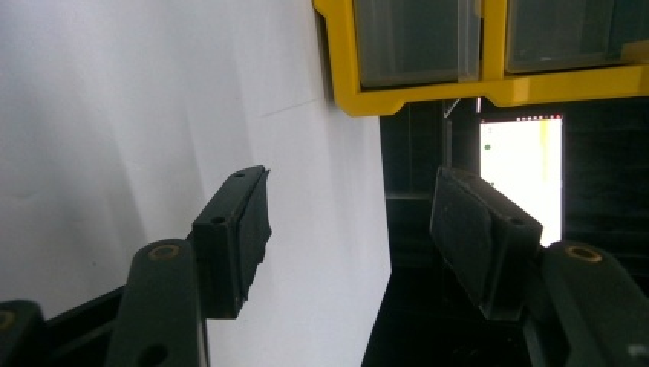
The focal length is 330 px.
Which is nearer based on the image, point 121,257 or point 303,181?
point 121,257

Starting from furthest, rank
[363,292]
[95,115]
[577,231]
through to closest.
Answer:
[577,231]
[363,292]
[95,115]

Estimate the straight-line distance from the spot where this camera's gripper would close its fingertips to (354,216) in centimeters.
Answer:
21.8

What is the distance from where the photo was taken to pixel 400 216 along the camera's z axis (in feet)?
5.842

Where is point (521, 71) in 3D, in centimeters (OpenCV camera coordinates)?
(12.5, -7.1, 20.9)

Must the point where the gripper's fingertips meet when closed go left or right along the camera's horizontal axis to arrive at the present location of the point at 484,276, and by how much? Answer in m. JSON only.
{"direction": "right", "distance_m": 0.028}

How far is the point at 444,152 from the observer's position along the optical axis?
4.756ft

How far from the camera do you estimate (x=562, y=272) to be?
0.060m

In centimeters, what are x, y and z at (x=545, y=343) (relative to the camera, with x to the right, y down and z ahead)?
(4.1, 3.0, 6.1)

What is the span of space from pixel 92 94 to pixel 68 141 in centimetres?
1.5

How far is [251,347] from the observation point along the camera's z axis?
0.162 meters

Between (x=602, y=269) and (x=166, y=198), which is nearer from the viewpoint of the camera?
(x=602, y=269)

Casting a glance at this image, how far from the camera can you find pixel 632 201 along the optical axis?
5.640 feet

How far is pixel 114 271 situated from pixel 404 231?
1.762 meters

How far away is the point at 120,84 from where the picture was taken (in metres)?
0.098

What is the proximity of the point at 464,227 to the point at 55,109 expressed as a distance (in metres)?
0.107

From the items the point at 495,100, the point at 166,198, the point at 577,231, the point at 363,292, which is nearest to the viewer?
the point at 166,198

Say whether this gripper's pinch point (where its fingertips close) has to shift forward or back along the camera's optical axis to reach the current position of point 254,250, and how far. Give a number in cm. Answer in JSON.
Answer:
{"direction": "back", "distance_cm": 2.7}

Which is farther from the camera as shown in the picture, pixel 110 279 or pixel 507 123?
pixel 507 123

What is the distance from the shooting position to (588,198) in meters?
1.778

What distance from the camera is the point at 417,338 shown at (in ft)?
4.224

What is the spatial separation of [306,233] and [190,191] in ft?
0.360

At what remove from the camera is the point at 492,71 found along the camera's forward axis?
210 mm

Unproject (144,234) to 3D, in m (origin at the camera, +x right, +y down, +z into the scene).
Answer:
(-0.057, 0.016, 0.106)

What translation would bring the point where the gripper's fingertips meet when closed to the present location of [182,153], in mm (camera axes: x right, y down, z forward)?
(-60, -17, 9)

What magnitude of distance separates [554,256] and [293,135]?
6.26 inches

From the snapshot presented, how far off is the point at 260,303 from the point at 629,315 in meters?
0.148
